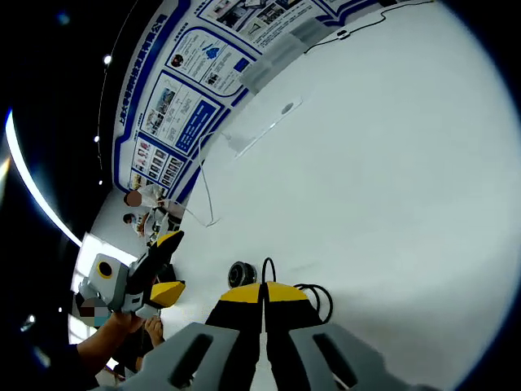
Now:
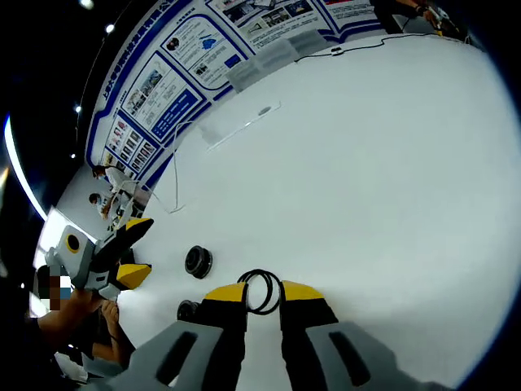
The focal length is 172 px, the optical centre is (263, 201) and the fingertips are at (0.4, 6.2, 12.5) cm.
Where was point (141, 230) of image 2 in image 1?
[172, 244]
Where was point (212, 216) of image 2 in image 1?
[249, 227]
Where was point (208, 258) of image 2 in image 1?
[252, 273]
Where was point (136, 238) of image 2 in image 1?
[169, 253]
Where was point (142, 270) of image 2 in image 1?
[175, 287]
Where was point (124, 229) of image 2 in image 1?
[155, 246]
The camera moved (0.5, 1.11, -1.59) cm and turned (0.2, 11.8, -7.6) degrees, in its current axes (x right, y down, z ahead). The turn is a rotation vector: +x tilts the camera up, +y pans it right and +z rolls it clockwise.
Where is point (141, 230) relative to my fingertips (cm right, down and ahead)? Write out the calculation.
Same point in image 1: (172, 244)
Lens distortion: too large to triangulate
Depth ~ 18.3 cm
Right of the camera ~ -16.1 cm
Down from the camera ~ 3.7 cm
From the fingertips = (right, down, depth) - fingertips = (-16.1, 3.7, 18.3) - (0.4, 6.2, 12.5) = (-16.5, -2.5, 5.8) cm
Between the fingers? no
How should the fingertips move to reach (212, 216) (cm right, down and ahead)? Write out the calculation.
Same point in image 1: (249, 227)
Lens distortion: small
With the camera's turn undone = (249, 227) rotated by (-0.2, -11.8, 7.6) degrees = (209, 224)
Shift in y = 224 - 216 = 8 px, too small to triangulate
Depth ~ 27.2 cm
Right of the camera ~ -8.5 cm
Down from the camera ~ 2.4 cm
From the fingertips = (right, down, depth) - fingertips = (-8.5, 2.4, 27.2) - (0.4, 6.2, 12.5) = (-8.9, -3.8, 14.7) cm
Between the fingers? no
